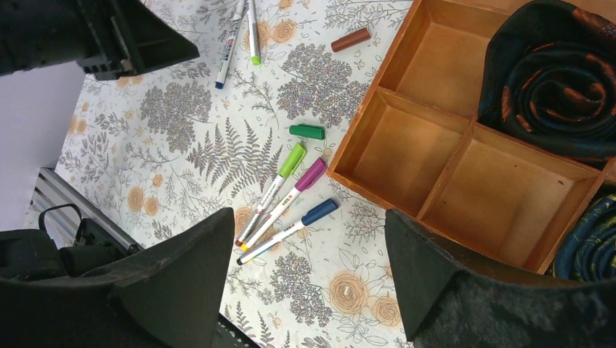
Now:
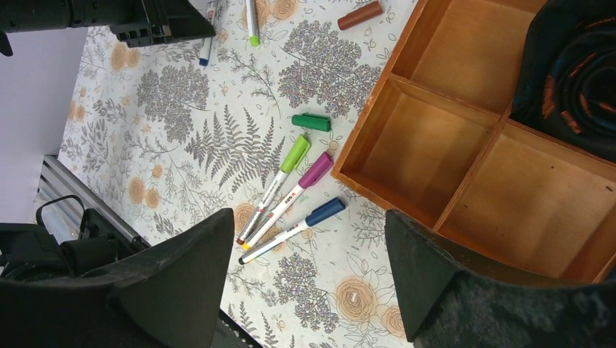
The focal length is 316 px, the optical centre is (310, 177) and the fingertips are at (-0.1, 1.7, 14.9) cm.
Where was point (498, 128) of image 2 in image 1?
[468, 131]
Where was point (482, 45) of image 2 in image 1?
[454, 65]
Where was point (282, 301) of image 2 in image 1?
[278, 299]
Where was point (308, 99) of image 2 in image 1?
[304, 112]
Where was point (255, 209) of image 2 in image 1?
[253, 212]
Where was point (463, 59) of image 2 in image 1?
[439, 76]
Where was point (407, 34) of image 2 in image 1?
[391, 54]
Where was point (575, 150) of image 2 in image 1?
[530, 146]
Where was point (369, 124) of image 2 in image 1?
[359, 130]
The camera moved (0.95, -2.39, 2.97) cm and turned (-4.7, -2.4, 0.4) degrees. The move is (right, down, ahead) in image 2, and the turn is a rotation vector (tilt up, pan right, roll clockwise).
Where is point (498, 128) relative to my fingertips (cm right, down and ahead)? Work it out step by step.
In image 1: (468, 131)
Lens distortion: small
Corrected for the turn = (468, 131) rotated by (4.7, 2.4, -0.4) degrees = (487, 102)
Disparity in y = 102 - 128 = -26 px
Pixels from centre = 102 - 177 = -75 px
Depth = (focal length * move down - pixels from centre * move ahead) / disparity = (316 * (-2.39) - (-75) * 2.97) / (-26) = (-755.24 - (-222.75)) / (-26) = -532.49 / (-26) = 20.5 cm
Right of the camera = (x - centre x) * depth / focal length = (498 - 310) * 20.5 / 316 = 12.2 cm
Down from the camera = (y - centre y) * depth / focal length = (128 - 177) * 20.5 / 316 = -3.2 cm
From the fingertips = (right, down, depth) - fingertips = (12.2, -3.2, 20.5) - (-0.1, 1.7, 14.9) = (12.3, -4.9, 5.6) cm
If I closed now, would that point be between the fingertips? no
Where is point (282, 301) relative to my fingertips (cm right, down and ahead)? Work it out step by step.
In image 1: (278, 299)
Lens distortion: small
Corrected for the turn = (278, 299) rotated by (4.7, 2.4, -0.4) degrees = (293, 270)
Disparity in y = 270 - 301 = -31 px
Pixels from centre = 270 - 177 = 93 px
Depth = (focal length * move down - pixels from centre * move ahead) / disparity = (316 * (-2.39) - 93 * 2.97) / (-31) = (-755.24 - 276.21) / (-31) = -1031.45 / (-31) = 33.3 cm
Right of the camera = (x - centre x) * depth / focal length = (282 - 310) * 33.3 / 316 = -3.0 cm
Down from the camera = (y - centre y) * depth / focal length = (301 - 177) * 33.3 / 316 = 13.1 cm
From the fingertips = (right, down, depth) - fingertips = (-3.0, 13.1, 33.3) - (-0.1, 1.7, 14.9) = (-2.9, 11.4, 18.4) cm
If I closed now, would that point be between the fingertips? no
